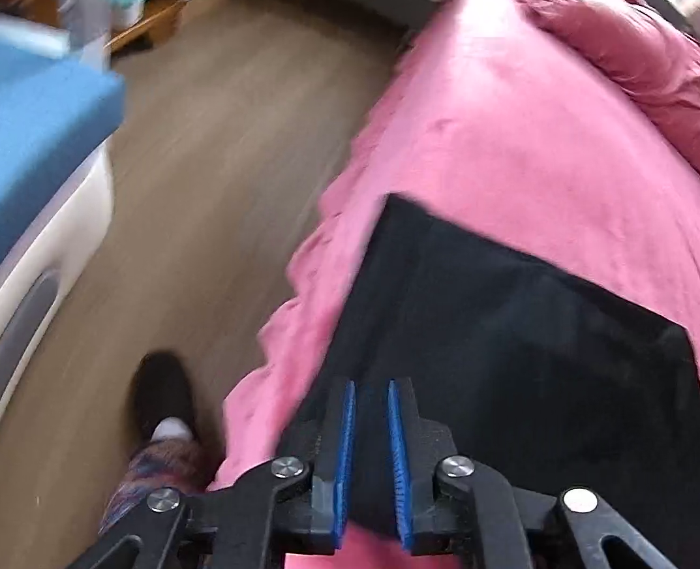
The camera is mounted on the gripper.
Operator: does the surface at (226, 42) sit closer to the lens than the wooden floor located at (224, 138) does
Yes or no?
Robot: No
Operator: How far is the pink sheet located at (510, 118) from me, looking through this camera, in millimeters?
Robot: 411 mm
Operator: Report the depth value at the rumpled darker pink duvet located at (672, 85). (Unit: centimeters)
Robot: 76 cm
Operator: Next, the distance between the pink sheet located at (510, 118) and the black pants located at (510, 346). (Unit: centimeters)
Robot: 30 cm
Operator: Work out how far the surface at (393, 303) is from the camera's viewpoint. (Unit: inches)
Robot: 9 in
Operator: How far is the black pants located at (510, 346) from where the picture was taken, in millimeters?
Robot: 236 mm
